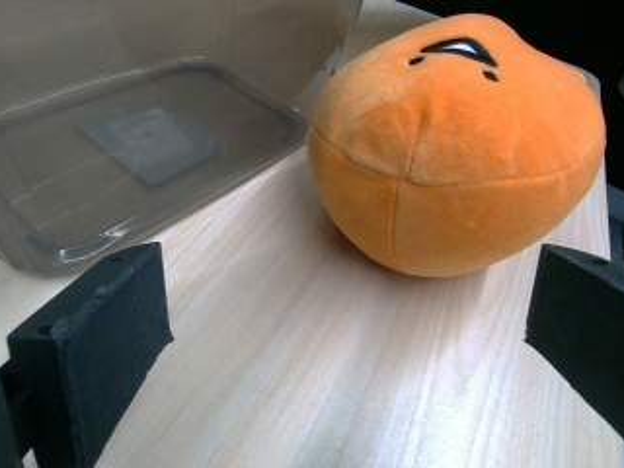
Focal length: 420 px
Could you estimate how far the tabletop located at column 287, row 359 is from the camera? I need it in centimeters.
17.4 centimeters.

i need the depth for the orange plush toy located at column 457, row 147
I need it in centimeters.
13.9 centimeters.

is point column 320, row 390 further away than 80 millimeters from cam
Yes.

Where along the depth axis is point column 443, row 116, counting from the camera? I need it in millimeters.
140 millimeters.

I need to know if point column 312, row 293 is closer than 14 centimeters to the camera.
No.

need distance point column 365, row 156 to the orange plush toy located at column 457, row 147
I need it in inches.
1.2 inches.

